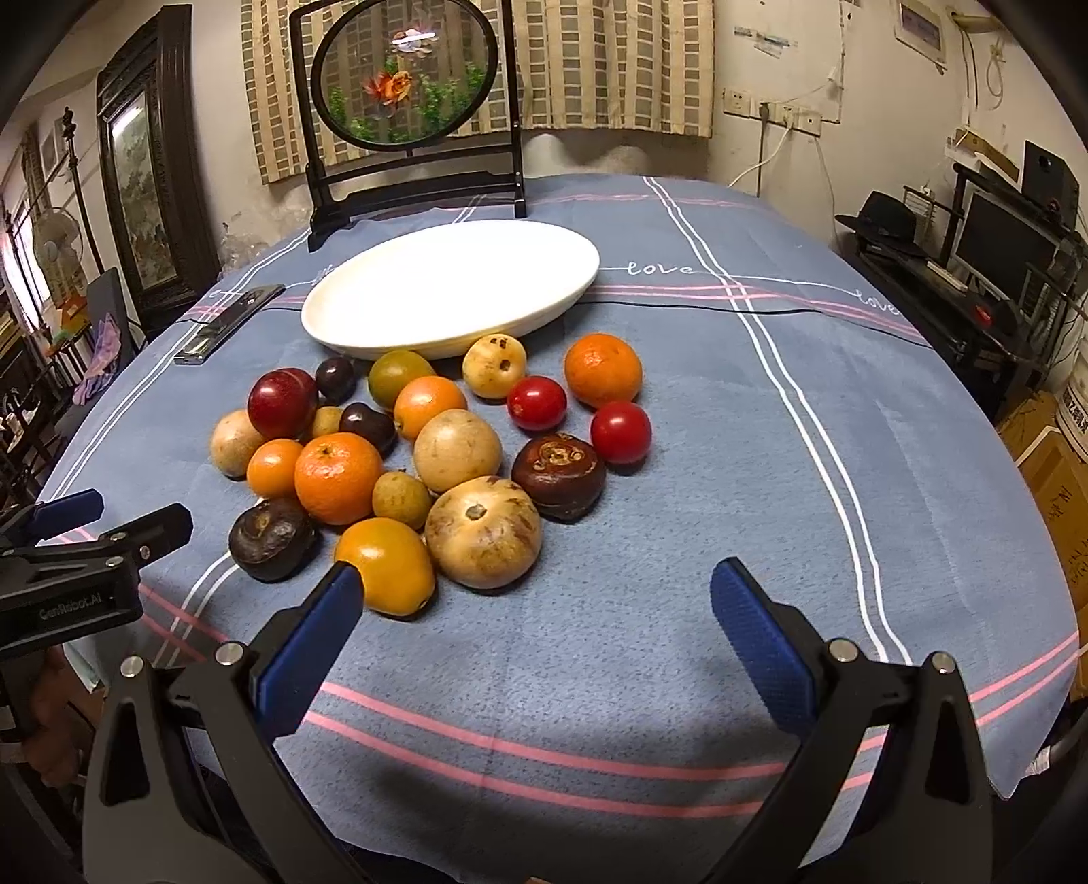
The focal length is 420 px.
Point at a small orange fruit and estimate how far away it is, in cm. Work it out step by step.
Position in the image: (602, 369)
Endpoints: (565, 376), (639, 361)
Apparent span = sqrt((639 - 565)^2 + (376 - 361)^2) = 76 px
Physical span: about 4.2 cm
Distance from the camera = focal length * physical span / apparent span = 420 * 4.2 / 76 = 23.2 cm
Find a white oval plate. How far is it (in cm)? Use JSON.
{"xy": [432, 290], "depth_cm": 35.4}
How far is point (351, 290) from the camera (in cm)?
35.7
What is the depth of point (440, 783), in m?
0.10
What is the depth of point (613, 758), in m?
0.10
